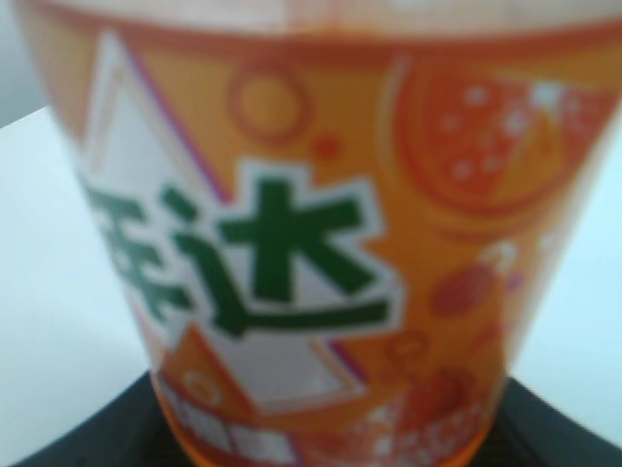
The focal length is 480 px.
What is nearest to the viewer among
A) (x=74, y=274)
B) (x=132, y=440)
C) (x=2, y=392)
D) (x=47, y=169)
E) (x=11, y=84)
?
(x=132, y=440)

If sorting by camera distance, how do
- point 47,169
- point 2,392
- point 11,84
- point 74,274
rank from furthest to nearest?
point 11,84 → point 47,169 → point 74,274 → point 2,392

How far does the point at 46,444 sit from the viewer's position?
16.5 centimetres

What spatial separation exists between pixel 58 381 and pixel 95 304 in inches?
1.50

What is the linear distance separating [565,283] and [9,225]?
279mm

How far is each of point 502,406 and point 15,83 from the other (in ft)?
1.416

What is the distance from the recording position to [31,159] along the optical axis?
30.4 centimetres

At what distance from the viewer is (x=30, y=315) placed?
20.7 centimetres

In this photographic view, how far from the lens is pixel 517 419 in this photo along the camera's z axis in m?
0.077

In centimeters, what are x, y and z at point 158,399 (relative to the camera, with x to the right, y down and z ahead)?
(-2.7, 3.2, 8.4)

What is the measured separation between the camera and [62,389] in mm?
181

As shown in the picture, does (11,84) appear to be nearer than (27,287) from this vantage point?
No

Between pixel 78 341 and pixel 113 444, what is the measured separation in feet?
0.471

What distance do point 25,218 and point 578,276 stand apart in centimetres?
28.1

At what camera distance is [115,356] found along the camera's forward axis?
19.2cm

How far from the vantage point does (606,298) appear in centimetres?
21.7

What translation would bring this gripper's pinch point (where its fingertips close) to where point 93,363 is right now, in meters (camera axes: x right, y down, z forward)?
(-0.088, 0.022, 0.070)

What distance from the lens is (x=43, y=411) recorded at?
0.174m

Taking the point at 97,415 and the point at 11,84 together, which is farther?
the point at 11,84

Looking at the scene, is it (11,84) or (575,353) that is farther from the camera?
(11,84)

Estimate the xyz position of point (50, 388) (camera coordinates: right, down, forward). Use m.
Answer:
(-0.098, 0.064, 0.181)

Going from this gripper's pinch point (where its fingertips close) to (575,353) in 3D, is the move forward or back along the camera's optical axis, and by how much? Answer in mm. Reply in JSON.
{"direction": "forward", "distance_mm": 74}

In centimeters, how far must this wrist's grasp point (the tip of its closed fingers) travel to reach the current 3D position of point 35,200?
22.2

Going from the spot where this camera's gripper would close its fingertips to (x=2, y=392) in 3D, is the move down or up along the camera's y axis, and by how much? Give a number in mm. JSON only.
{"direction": "down", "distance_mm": 30}

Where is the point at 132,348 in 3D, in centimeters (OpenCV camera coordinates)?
(-7.2, 5.3, 19.5)

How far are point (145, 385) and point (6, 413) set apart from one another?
4.80 inches

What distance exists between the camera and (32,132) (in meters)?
0.330
